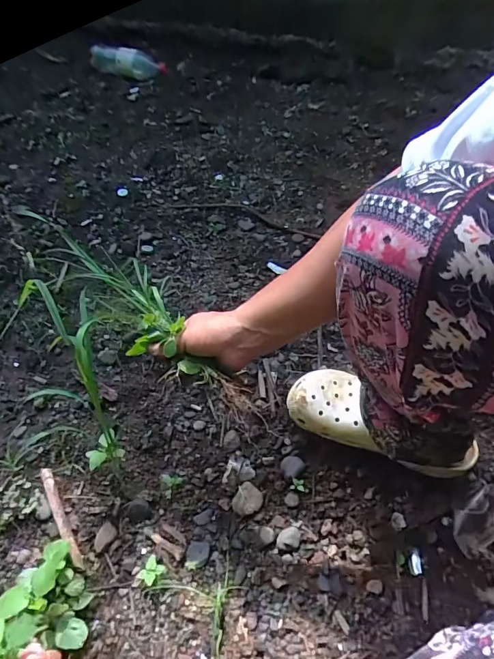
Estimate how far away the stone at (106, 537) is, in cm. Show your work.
Edges: (114, 525), (94, 551)
Actual size ≈ 4.3 cm
Apparent size = sqrt((114 - 94)^2 + (551 - 525)^2) = 33 px
Focal length ≈ 410 px
Distance = focal length * actual size / apparent size = 410 * 4.3 / 33 = 53.4 cm
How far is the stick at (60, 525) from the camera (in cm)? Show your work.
Edges: (43, 468), (79, 569)
Actual size ≈ 14.4 cm
Apparent size = sqrt((79 - 43)^2 + (569 - 468)^2) = 107 px
Distance = focal length * actual size / apparent size = 410 * 14.4 / 107 = 55.2 cm
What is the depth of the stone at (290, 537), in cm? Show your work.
Edges: (288, 527), (288, 551)
Actual size ≈ 3.3 cm
Apparent size = 551 - 527 = 24 px
Distance = focal length * actual size / apparent size = 410 * 3.3 / 24 = 56.4 cm
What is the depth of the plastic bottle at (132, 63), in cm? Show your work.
Edges: (90, 53), (166, 71)
Actual size ≈ 27.2 cm
Apparent size = sqrt((166 - 90)^2 + (71 - 53)^2) = 78 px
Distance = focal length * actual size / apparent size = 410 * 27.2 / 78 = 143.0 cm
